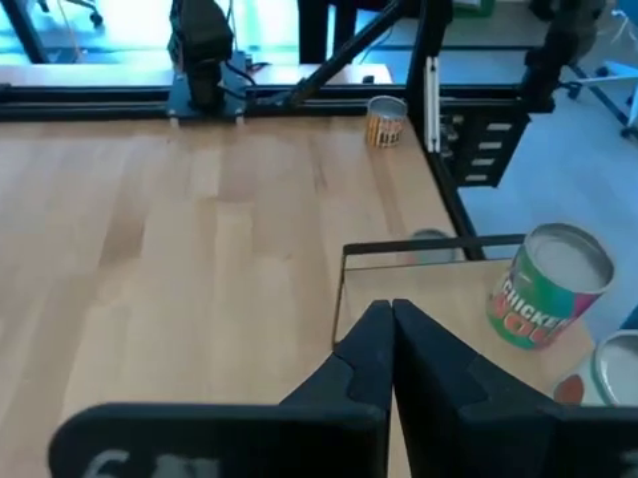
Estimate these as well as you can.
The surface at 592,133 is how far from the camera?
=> Approximately 88.5 in.
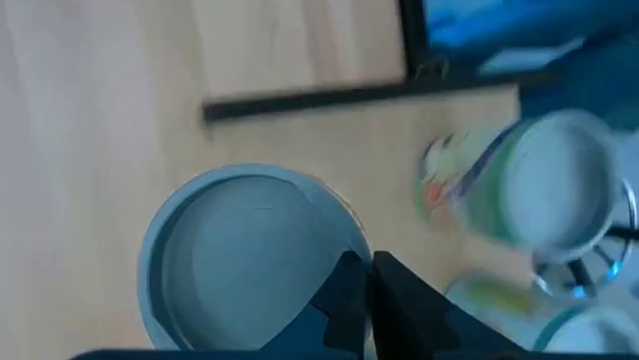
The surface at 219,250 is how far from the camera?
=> Approximately 4.6 in.
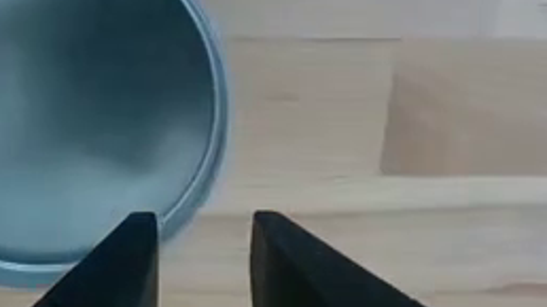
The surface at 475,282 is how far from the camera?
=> Approximately 10.4 in.
